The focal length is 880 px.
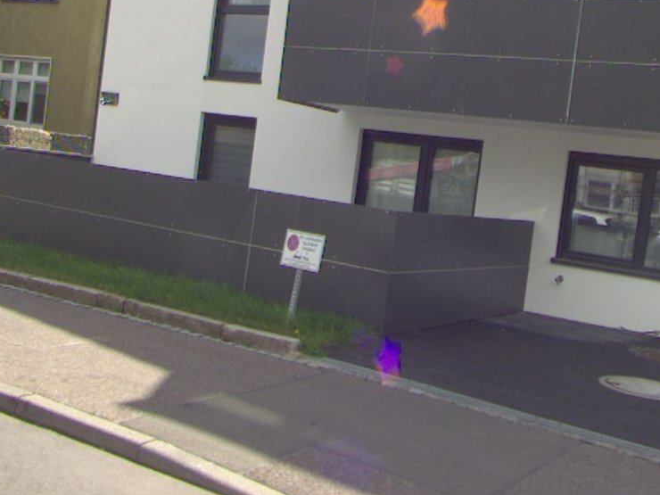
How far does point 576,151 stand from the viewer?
10.8m

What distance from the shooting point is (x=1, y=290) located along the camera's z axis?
856 centimetres

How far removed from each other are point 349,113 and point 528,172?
2.81 meters

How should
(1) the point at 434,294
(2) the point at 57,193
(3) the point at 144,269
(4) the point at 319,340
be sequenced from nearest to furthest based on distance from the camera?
(4) the point at 319,340 → (1) the point at 434,294 → (3) the point at 144,269 → (2) the point at 57,193

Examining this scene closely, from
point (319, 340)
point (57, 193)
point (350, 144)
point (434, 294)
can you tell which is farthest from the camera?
point (350, 144)

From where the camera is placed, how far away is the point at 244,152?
1391 cm

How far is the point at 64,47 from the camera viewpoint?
22767 mm

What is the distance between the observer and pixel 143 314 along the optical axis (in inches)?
310

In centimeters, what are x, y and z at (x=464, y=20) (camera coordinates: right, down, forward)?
(155, -251, 996)

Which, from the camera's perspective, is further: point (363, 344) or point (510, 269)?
point (510, 269)

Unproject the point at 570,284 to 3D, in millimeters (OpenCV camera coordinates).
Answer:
(3014, 444, 10880)

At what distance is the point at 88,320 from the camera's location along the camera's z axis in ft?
24.8

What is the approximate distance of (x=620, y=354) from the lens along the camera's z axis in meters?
8.99

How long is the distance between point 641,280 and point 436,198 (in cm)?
306

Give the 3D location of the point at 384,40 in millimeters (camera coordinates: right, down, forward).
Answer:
(669, -2412, 10531)

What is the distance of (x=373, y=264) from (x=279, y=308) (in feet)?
3.51

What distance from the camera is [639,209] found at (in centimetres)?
1072

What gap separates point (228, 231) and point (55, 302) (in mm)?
1853

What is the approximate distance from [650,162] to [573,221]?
1196mm

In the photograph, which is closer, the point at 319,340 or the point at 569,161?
the point at 319,340

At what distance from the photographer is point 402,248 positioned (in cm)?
815

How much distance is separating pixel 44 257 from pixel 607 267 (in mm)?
6643

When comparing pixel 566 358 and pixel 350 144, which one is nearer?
pixel 566 358
